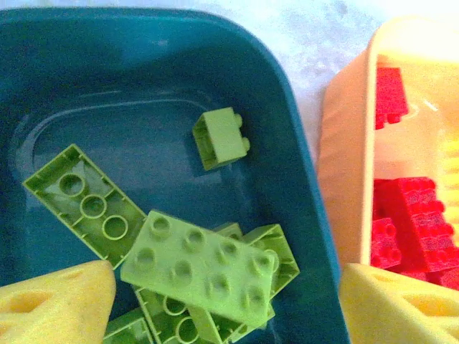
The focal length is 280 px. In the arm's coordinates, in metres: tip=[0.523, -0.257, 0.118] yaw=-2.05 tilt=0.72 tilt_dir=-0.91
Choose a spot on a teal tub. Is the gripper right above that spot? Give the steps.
Teal tub: pixel (301, 215)
Where the gripper would land: (177, 254)
Error right in the picture ≈ 0.060 m
Error up in the picture ≈ 0.023 m
Picture right, in the arm's axes = (cos(yaw), sin(yaw)) = (cos(-2.05), sin(-2.05)) = (-0.461, -0.887)
Picture up, in the arm's axes = (-sin(yaw), cos(yaw)) = (0.887, -0.461)
Move = error right × picture right + error up × picture up = 0.060 × (-0.461, -0.887) + 0.023 × (0.887, -0.461) = (-0.007, -0.064) m
New position = tip + move = (0.523, -0.257) + (-0.007, -0.064) = (0.516, -0.321) m
Distance to move = √((-0.007)² + (-0.064)²) = 0.064 m
Lined up (within 0.02 m)? 0.064 ≥ 0.02, so no
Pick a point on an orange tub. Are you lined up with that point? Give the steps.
Orange tub: pixel (344, 179)
Where the gripper would land: (177, 254)
Error right in the picture ≈ 0.095 m
Error up in the picture ≈ 0.046 m
Picture right, in the arm's axes = (cos(yaw), sin(yaw)) = (cos(-2.05), sin(-2.05)) = (-0.461, -0.887)
Picture up, in the arm's axes = (-sin(yaw), cos(yaw)) = (0.887, -0.461)
Move = error right × picture right + error up × picture up = 0.095 × (-0.461, -0.887) + 0.046 × (0.887, -0.461) = (-0.003, -0.105) m
New position = tip + move = (0.523, -0.257) + (-0.003, -0.105) = (0.520, -0.362) m
Distance to move = √((-0.003)² + (-0.105)²) = 0.105 m
Lined up (within 0.02 m)? 0.105 ≥ 0.02, so no
